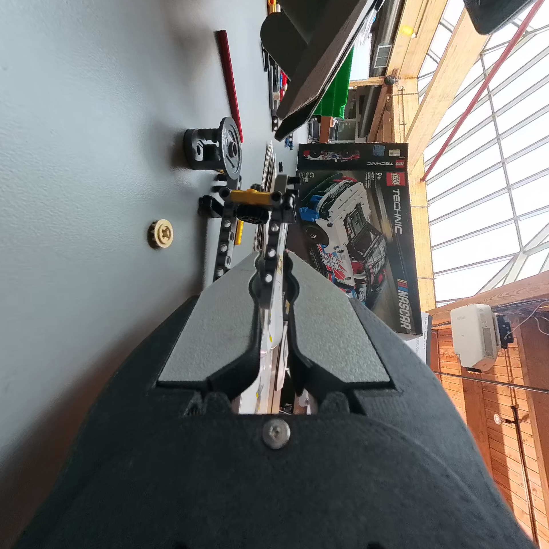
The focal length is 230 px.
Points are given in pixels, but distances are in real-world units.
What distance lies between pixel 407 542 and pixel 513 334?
405.9 cm

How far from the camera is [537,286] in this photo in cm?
232.2

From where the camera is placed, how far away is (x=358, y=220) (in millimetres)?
510

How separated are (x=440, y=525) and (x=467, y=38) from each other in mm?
5993

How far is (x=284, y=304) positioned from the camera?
45.6 centimetres

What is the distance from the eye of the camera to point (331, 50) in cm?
12.3

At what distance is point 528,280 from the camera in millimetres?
2424

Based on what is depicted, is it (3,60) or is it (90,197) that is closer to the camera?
(3,60)

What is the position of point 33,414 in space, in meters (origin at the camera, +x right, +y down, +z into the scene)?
(-0.065, 0.038, 0.062)

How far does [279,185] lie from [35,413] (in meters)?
0.15

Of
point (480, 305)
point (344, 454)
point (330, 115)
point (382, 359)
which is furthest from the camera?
point (480, 305)

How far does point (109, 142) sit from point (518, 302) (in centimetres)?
376.0

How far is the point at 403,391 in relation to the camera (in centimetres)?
6.2

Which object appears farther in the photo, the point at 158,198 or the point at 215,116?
the point at 215,116

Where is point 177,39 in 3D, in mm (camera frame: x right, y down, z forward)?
(-45, -108, 106)

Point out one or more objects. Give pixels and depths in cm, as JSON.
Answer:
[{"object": "assembly", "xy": [252, 202], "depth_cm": 14.3}]

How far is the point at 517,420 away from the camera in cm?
297.0

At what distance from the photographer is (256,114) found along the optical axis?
231mm
